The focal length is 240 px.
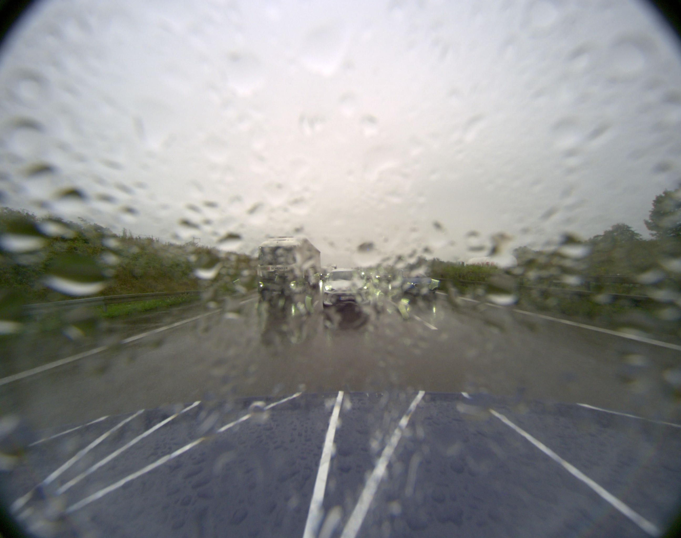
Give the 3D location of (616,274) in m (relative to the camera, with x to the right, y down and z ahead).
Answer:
(31.12, 0.28, 27.06)

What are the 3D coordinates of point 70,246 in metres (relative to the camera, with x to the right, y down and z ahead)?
(-15.86, -1.50, 13.98)

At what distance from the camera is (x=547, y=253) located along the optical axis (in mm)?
44388

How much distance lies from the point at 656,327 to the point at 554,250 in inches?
2005

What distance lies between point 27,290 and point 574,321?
20079mm

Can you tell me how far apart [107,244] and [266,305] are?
47.6 feet

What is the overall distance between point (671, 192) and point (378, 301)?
2278 inches

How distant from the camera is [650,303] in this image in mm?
5582

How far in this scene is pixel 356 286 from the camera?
373 inches

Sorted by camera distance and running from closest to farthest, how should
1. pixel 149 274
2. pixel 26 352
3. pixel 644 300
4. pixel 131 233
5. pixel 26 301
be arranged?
1. pixel 644 300
2. pixel 26 352
3. pixel 26 301
4. pixel 149 274
5. pixel 131 233

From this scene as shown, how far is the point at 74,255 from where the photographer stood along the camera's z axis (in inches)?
558

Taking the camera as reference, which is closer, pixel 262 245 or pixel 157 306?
pixel 157 306

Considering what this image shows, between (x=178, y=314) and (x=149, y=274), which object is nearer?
(x=178, y=314)

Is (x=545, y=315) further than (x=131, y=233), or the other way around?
(x=131, y=233)

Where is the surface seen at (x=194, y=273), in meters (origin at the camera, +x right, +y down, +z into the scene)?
(-13.50, 0.19, 21.89)

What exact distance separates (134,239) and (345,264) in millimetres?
22203

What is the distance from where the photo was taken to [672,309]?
5.17m

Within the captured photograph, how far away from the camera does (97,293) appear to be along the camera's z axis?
41.0ft

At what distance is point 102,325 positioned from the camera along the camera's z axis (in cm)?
865

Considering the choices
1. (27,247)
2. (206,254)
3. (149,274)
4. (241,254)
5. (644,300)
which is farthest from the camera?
(241,254)

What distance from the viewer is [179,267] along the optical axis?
68.7ft

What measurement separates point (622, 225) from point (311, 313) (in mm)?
96576

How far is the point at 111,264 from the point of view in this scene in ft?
49.6
